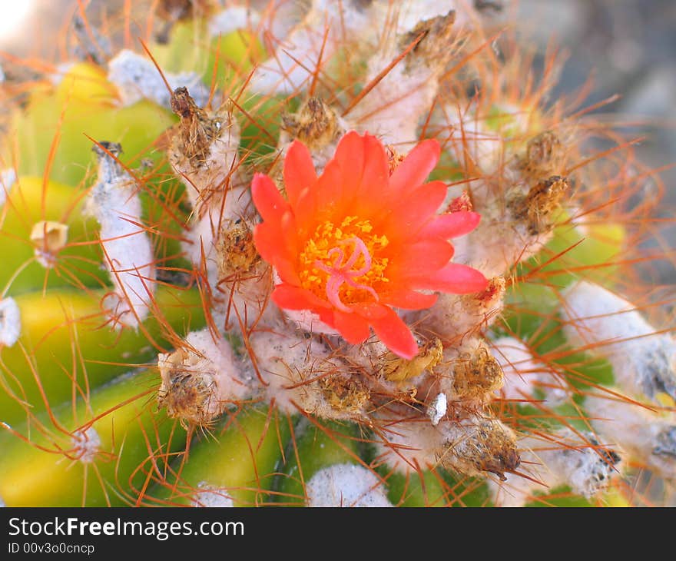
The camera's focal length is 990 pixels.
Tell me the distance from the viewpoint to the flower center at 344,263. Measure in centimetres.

16.6

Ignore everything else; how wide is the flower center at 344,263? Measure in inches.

0.6

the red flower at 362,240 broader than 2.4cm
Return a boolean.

True

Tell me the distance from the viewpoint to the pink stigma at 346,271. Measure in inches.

6.1

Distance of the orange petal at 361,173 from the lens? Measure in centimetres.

16.2

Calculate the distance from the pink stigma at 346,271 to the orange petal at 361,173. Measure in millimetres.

18

